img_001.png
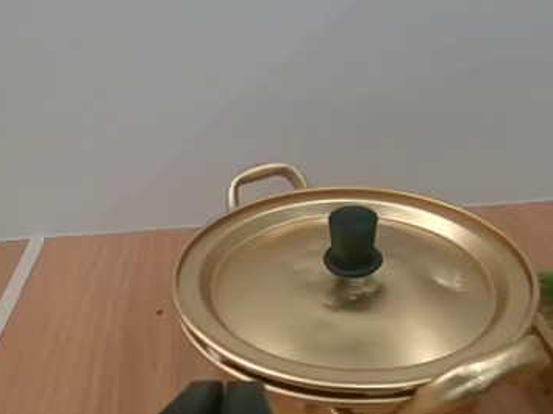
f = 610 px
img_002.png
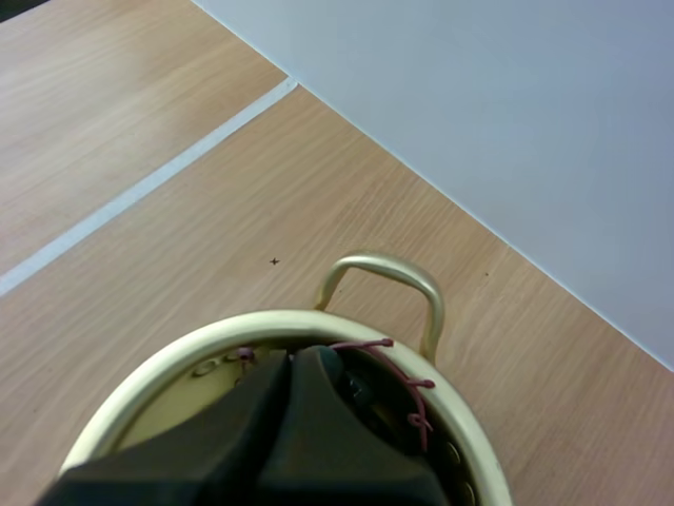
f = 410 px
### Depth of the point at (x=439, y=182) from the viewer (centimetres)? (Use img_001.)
50.1 centimeters

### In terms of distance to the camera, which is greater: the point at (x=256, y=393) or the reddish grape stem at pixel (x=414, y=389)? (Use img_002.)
the reddish grape stem at pixel (x=414, y=389)

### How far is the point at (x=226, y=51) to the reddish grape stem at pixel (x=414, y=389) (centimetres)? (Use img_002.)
31.0 centimeters

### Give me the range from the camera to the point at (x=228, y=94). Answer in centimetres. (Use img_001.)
45.7 centimeters

